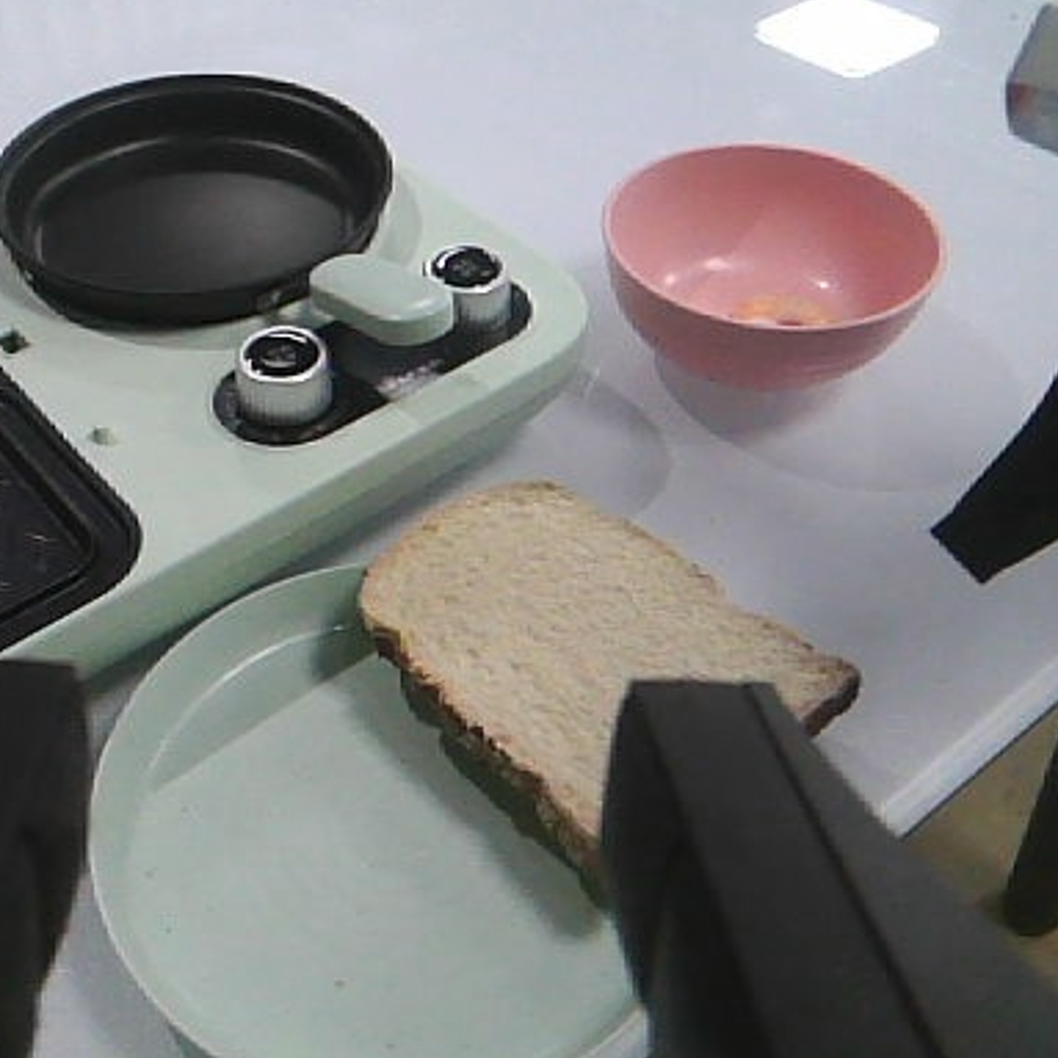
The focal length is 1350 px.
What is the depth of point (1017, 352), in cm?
58.7
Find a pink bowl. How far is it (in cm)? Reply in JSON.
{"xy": [772, 266], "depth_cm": 60.7}
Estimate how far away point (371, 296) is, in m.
0.460
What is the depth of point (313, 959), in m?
0.388
